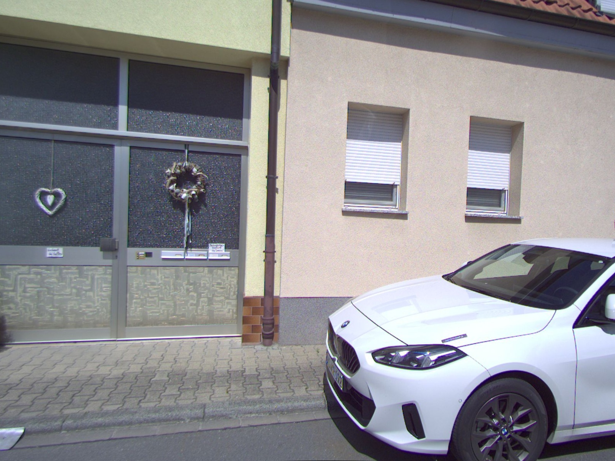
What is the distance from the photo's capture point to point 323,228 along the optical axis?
4661 millimetres

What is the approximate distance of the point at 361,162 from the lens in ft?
16.3

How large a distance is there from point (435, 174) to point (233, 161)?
261 centimetres

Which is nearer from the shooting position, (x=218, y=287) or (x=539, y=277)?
(x=539, y=277)

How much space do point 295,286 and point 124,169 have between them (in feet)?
7.87

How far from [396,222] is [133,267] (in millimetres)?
3247

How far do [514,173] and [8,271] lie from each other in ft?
21.2

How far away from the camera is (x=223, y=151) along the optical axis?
4752 mm

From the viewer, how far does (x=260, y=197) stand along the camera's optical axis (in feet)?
15.1

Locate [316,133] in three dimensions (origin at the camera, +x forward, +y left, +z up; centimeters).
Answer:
(462, -11, 113)

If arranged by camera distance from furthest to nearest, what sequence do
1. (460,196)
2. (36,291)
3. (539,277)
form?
(460,196) > (36,291) > (539,277)

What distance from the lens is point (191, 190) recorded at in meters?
4.65

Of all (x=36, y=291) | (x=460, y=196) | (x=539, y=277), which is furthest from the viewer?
(x=460, y=196)

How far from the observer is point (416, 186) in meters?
4.85

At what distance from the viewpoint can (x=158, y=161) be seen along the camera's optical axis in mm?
4605

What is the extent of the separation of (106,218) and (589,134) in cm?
662

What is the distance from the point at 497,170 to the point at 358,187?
215 centimetres

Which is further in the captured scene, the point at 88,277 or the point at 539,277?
the point at 88,277

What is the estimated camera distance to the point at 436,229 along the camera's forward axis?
4904 mm

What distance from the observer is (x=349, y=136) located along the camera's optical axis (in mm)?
4954

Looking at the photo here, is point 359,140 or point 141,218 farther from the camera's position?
point 359,140

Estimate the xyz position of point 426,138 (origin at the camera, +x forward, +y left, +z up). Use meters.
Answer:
(4.84, -1.54, 1.15)

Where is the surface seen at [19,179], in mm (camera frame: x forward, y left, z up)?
(5056, 3649, 625)
